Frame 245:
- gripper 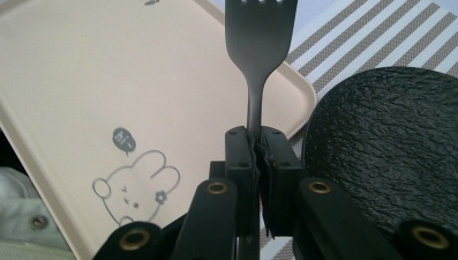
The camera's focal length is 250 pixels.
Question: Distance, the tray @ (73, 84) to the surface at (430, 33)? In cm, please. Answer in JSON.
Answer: {"value_cm": 42}

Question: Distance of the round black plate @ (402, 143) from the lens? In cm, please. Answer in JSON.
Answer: {"value_cm": 24}

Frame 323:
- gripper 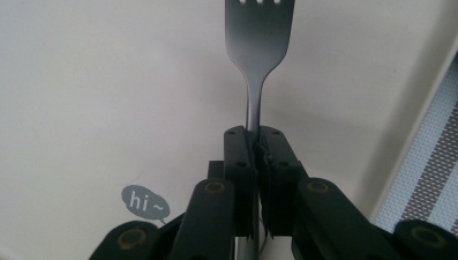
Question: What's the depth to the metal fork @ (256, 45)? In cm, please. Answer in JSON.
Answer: {"value_cm": 9}

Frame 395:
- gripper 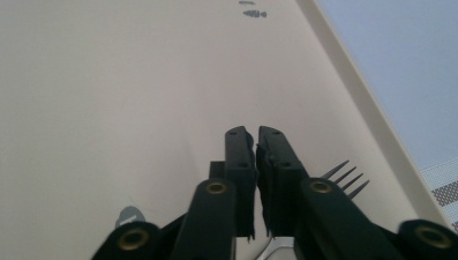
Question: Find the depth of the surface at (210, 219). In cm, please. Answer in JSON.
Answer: {"value_cm": 6}

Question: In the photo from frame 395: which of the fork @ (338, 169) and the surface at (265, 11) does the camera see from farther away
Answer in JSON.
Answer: {"value": "surface at (265, 11)"}

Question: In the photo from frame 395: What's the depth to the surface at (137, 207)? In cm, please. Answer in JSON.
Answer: {"value_cm": 16}

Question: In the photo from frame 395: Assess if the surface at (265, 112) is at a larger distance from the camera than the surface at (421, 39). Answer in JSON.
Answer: {"value": false}

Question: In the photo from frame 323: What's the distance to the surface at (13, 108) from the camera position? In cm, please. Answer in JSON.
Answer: {"value_cm": 17}

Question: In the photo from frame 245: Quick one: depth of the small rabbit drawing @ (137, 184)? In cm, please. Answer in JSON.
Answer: {"value_cm": 24}

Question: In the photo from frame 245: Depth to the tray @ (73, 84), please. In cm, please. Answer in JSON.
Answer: {"value_cm": 29}

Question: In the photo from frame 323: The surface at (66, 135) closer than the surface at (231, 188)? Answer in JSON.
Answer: {"value": false}

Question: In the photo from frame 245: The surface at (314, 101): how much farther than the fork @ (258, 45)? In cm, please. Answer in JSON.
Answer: {"value_cm": 15}

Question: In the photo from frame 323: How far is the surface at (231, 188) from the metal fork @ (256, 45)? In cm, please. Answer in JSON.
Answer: {"value_cm": 5}

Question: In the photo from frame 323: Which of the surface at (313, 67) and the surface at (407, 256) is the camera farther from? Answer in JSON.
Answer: {"value": "surface at (313, 67)"}

